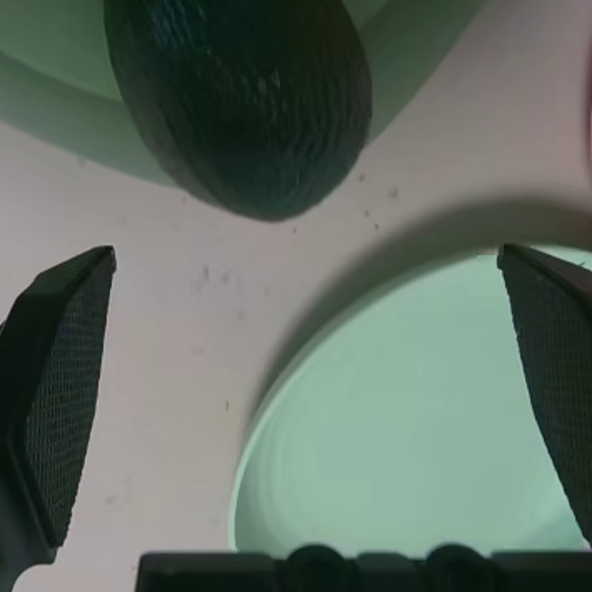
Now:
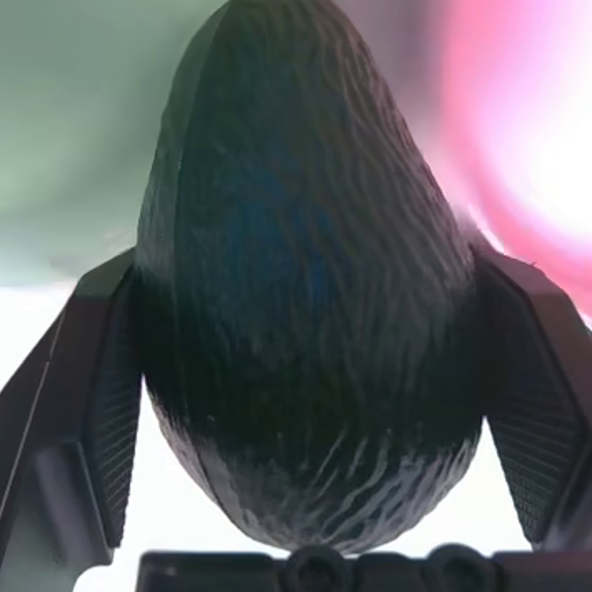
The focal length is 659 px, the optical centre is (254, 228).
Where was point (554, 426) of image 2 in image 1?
on the gripper
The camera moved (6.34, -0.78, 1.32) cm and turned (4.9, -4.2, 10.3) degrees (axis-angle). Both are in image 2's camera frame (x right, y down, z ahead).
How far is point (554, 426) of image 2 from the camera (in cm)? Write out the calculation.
Match in image 1: it moves with the camera, so can't triangulate
Depth ≈ 8.7 cm
